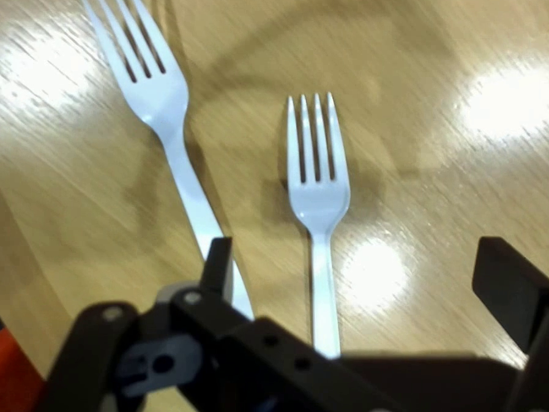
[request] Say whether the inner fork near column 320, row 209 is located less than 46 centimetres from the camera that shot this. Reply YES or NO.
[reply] YES
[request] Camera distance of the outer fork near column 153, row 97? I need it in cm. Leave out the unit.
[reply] 18.0
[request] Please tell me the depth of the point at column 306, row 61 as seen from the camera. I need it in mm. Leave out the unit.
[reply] 183
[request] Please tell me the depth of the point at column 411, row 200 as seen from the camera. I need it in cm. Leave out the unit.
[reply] 20.6
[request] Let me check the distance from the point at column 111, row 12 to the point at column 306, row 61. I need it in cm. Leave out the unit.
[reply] 7.9
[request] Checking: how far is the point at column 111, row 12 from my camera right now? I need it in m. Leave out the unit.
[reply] 0.172
